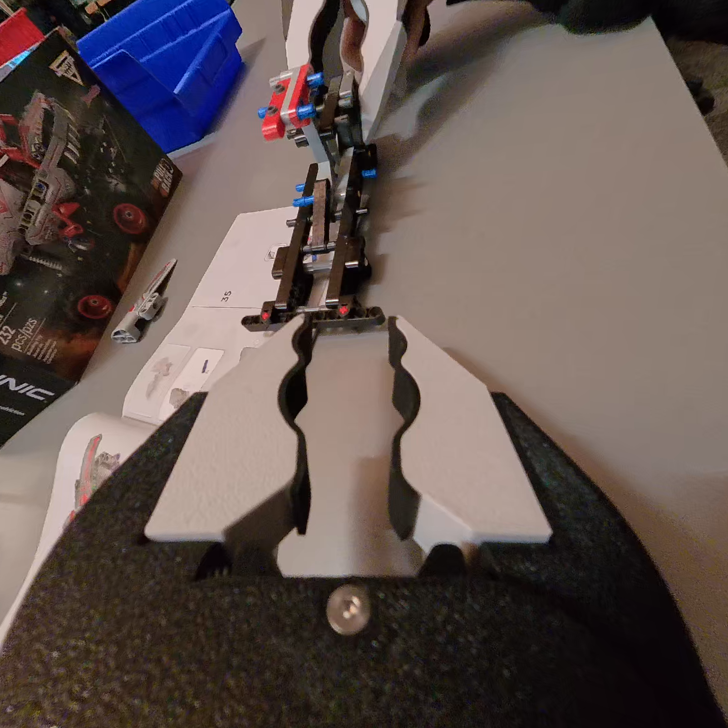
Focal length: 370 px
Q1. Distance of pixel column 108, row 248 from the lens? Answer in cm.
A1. 31.8 cm.

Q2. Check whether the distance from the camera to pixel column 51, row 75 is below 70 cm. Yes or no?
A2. Yes.

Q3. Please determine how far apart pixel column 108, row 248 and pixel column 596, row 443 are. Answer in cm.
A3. 38.7 cm.

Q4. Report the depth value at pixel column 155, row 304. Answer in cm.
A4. 28.8 cm.

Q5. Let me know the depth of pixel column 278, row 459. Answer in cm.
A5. 7.6 cm.

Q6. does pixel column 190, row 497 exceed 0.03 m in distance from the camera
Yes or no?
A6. Yes.

